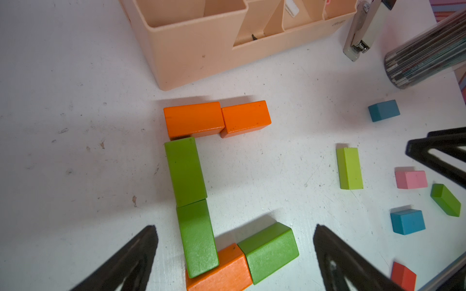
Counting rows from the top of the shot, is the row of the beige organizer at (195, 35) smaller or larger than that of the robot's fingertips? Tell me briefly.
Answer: The row number is smaller for the beige organizer at (195, 35).
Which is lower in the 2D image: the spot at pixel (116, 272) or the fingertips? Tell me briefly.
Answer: The spot at pixel (116, 272) is lower in the 2D image.
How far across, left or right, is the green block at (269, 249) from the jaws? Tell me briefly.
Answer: 1.5 inches right, roughly.
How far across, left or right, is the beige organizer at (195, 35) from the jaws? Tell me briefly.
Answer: 1.2 inches left, roughly.
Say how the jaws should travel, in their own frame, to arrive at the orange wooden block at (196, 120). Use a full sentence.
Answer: The gripper should go 1.5 inches left, 1.2 inches up and 3.8 inches forward.
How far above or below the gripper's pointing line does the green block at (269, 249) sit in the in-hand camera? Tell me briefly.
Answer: Around 3.2 inches down, I think.
